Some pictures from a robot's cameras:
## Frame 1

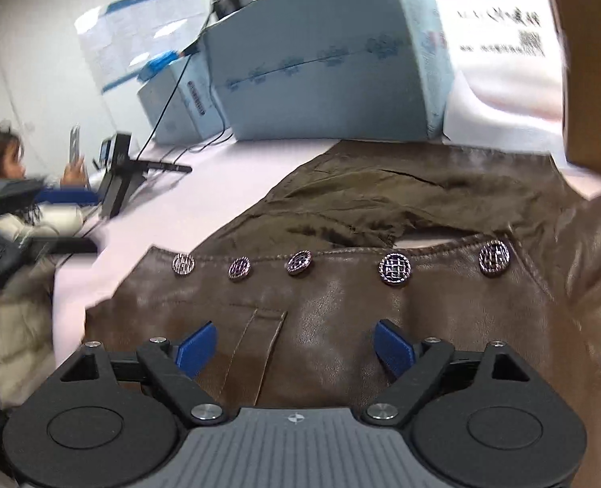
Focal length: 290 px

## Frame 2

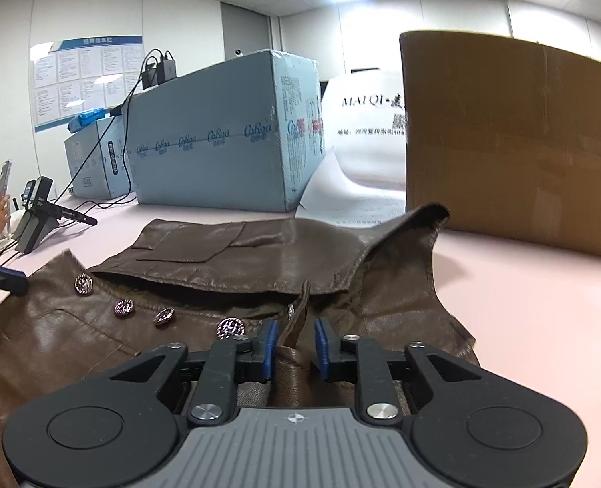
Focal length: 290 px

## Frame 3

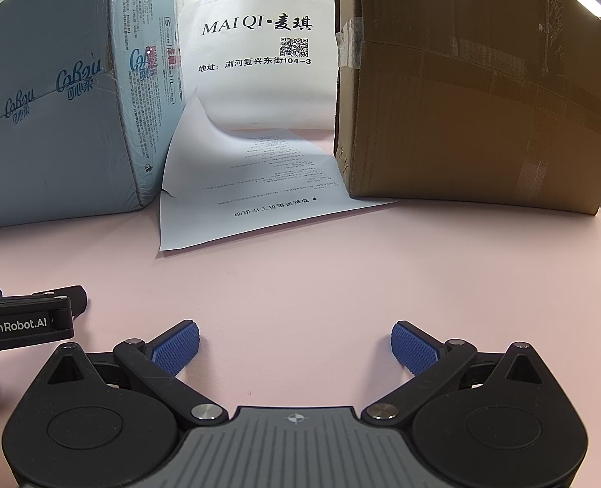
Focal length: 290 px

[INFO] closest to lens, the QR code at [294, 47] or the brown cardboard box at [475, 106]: brown cardboard box
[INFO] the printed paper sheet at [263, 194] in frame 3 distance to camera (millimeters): 281
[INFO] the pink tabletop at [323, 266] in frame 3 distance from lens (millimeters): 197
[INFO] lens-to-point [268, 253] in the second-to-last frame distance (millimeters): 315
